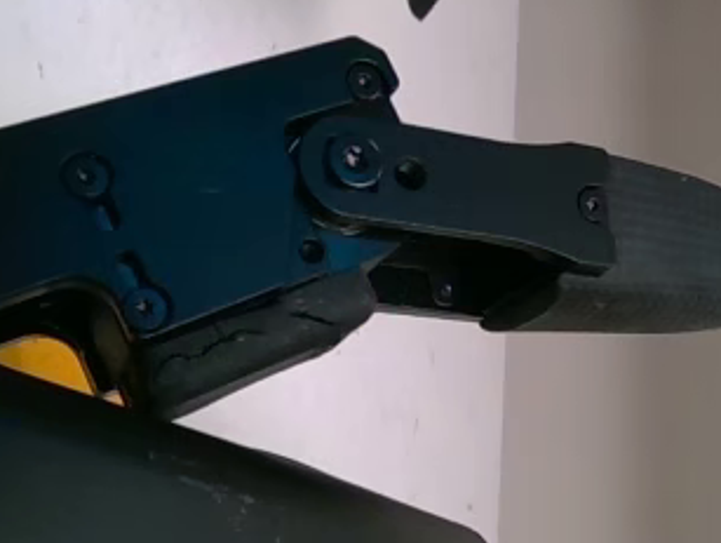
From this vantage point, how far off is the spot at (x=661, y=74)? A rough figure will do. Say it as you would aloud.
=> sixty-seven centimetres
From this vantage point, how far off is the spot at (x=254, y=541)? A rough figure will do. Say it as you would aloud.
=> seven centimetres
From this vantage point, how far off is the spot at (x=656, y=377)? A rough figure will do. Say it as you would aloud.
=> fifty-seven centimetres
